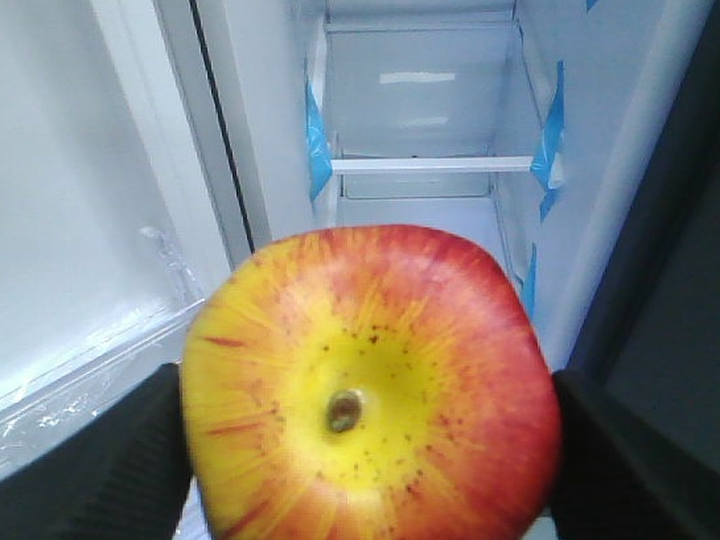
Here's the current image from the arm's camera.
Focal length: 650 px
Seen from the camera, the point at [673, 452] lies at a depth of 89 mm.
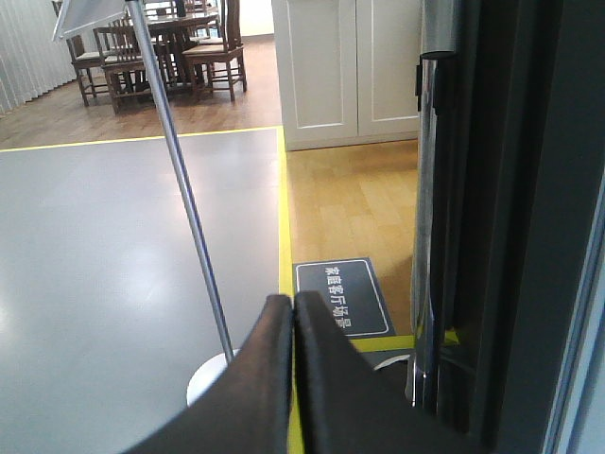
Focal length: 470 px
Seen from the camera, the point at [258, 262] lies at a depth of 1897 mm.
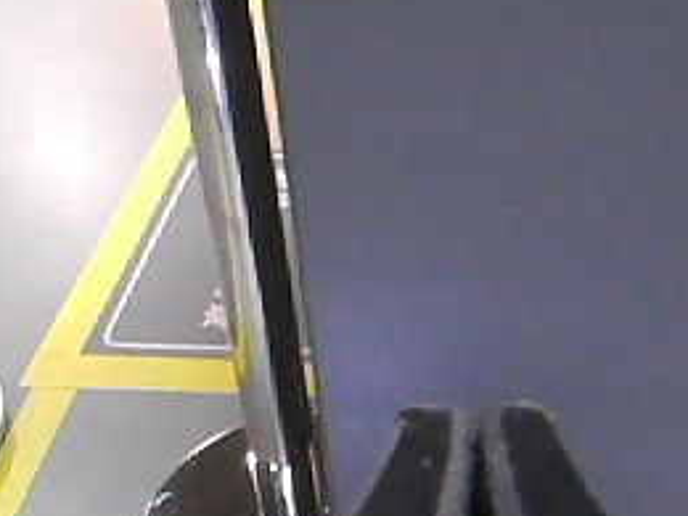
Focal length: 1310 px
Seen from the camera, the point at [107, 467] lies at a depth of 1477 mm.
